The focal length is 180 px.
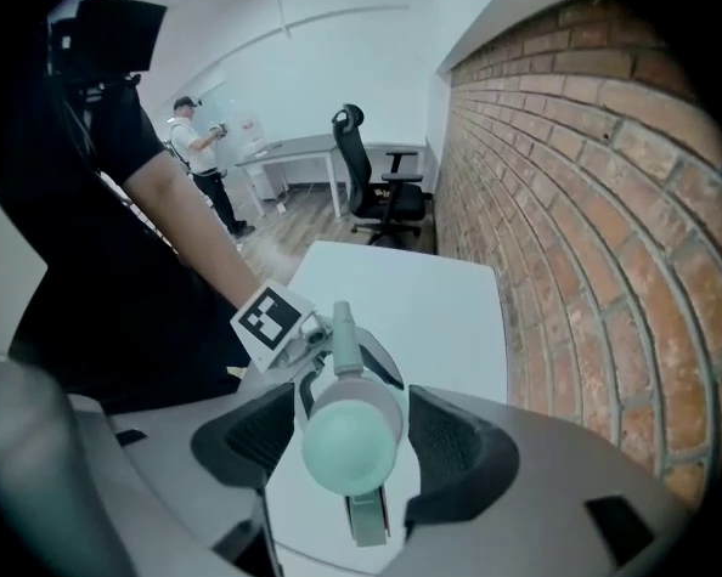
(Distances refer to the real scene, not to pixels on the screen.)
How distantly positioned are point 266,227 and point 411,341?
2.350 m

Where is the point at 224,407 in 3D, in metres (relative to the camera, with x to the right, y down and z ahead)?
(-0.048, 0.042, 0.048)

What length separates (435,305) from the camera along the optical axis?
1.478 feet

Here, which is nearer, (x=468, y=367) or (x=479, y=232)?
(x=468, y=367)

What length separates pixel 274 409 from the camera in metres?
0.063

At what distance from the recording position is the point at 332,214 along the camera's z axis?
2.129 m

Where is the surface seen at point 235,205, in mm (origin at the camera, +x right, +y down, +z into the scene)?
(-2197, -1500, 2699)

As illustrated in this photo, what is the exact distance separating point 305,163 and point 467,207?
98.70 inches

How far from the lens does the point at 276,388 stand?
0.257 feet

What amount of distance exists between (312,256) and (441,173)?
1795 mm

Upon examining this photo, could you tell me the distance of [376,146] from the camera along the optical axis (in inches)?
58.83

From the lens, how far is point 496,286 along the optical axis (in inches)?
18.58

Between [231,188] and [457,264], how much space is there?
3981mm

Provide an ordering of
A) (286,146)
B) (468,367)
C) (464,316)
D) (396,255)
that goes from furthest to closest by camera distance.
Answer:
(286,146) → (396,255) → (464,316) → (468,367)

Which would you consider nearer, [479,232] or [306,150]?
[479,232]

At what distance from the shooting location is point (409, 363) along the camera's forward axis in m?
0.373

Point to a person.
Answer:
[195,135]

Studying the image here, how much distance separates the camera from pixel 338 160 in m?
2.144
